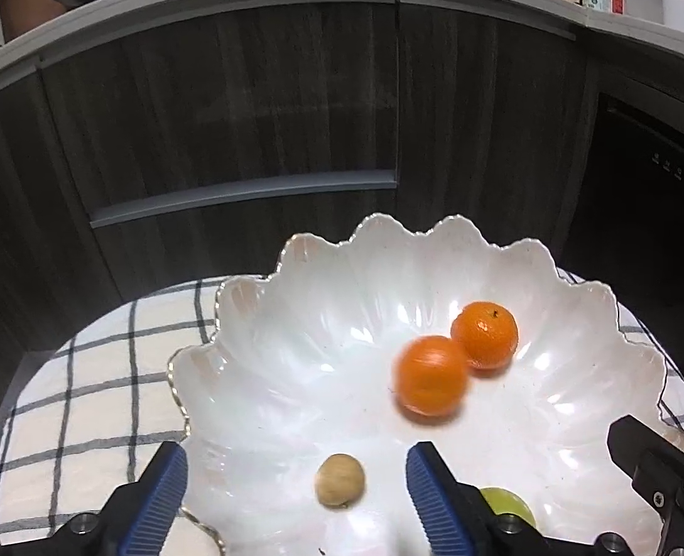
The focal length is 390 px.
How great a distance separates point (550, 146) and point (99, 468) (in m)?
0.861

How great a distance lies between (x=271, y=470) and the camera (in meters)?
0.186

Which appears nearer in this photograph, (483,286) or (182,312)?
(483,286)

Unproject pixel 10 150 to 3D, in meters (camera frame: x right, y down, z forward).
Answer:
(-0.599, -0.281, 0.499)

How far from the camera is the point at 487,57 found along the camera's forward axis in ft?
1.860

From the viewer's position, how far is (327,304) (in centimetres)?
26.9

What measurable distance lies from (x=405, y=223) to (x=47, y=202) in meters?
0.710

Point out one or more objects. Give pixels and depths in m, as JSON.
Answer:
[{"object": "checked cloth", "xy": [81, 411], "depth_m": 0.226}, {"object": "green fruit", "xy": [512, 502], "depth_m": 0.137}, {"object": "motion-blurred tangerine", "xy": [431, 375], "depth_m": 0.205}, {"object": "white scalloped bowl", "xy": [301, 323], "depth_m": 0.255}, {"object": "sharp tangerine", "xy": [485, 334], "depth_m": 0.234}, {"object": "small tan round fruit", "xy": [340, 482], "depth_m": 0.167}]

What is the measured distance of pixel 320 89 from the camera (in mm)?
584

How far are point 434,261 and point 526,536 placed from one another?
0.787 ft

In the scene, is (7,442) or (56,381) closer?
(7,442)

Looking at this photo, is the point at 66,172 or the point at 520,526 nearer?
the point at 520,526

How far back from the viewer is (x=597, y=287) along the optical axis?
0.229 meters

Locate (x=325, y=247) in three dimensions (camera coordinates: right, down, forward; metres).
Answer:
(-0.011, -0.022, 0.272)

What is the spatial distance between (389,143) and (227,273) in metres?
0.406

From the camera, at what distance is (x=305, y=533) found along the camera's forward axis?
16.1 cm

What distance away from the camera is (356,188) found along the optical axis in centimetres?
69.4

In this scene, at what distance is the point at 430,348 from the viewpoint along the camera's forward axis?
213mm
